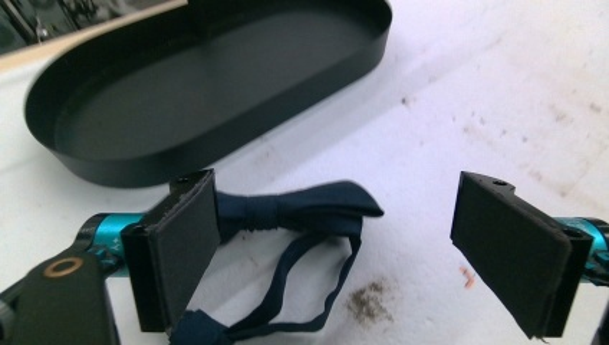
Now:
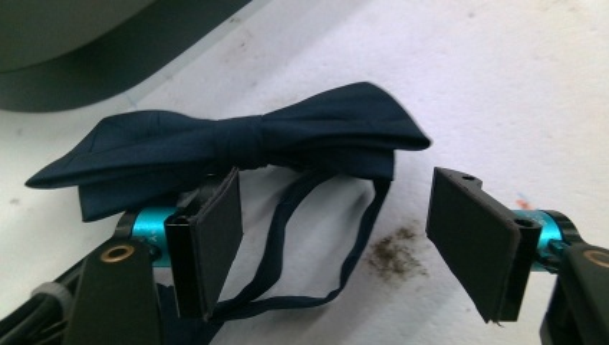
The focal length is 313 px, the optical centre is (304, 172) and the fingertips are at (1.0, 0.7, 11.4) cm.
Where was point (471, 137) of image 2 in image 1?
[423, 221]
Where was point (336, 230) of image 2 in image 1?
[324, 282]
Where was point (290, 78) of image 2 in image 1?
[298, 176]
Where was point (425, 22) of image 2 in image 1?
[391, 146]
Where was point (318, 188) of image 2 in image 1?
[312, 250]
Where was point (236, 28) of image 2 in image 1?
[263, 144]
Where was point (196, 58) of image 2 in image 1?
[235, 160]
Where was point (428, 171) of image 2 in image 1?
[393, 243]
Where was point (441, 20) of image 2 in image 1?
[401, 145]
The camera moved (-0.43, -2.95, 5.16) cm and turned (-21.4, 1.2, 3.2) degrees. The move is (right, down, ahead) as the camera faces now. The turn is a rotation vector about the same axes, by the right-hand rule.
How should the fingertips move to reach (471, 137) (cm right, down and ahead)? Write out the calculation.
Match in image 1: (423, 221)
Lens distortion: small
Without the rotation = (423, 221) rotated by (21.4, -1.2, -3.2) degrees = (417, 96)
Shift in x = 417 − 471 = -54 px
Pixels from centre = 417 − 304 = 113 px
Depth = (focal length × move right − pixels from centre × move ahead) ÷ shift = (313 × (-0.43) − 113 × 5.16) ÷ (-54) = (-134.59 − 583.08) ÷ (-54) = -717.67 ÷ (-54) = 13.3 cm
Right of the camera = (x − centre x) × depth ÷ focal length = (471 − 304) × 13.3 ÷ 313 = 7.1 cm
Down from the camera = (y − centre y) × depth ÷ focal length = (137 − 172) × 13.3 ÷ 313 = -1.5 cm
From the fingertips = (right, down, depth) − fingertips = (7.1, -1.5, 13.3) − (1.0, 0.7, 11.4) = (6.1, -2.2, 1.9) cm
Would the fingertips close on that exact spot? no
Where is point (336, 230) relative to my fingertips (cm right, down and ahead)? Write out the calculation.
Match in image 1: (324, 282)
Lens distortion: small
Without the rotation = (324, 282) rotated by (21.4, -1.2, -3.2) degrees = (319, 160)
Shift in y = 160 − 230 = -70 px
Pixels from centre = 160 − 172 = -12 px
Depth = (focal length × move down − pixels from centre × move ahead) ÷ shift = (313 × (-2.95) − (-12) × 5.16) ÷ (-70) = (-923.35 − (-61.92)) ÷ (-70) = -861.43 ÷ (-70) = 12.3 cm
Right of the camera = (x − centre x) × depth ÷ focal length = (336 − 304) × 12.3 ÷ 313 = 1.3 cm
Down from the camera = (y − centre y) × depth ÷ focal length = (230 − 172) × 12.3 ÷ 313 = 2.3 cm
From the fingertips = (right, down, depth) − fingertips = (1.3, 2.3, 12.3) − (1.0, 0.7, 11.4) = (0.3, 1.6, 0.9) cm
Would the fingertips close on that exact spot? maybe
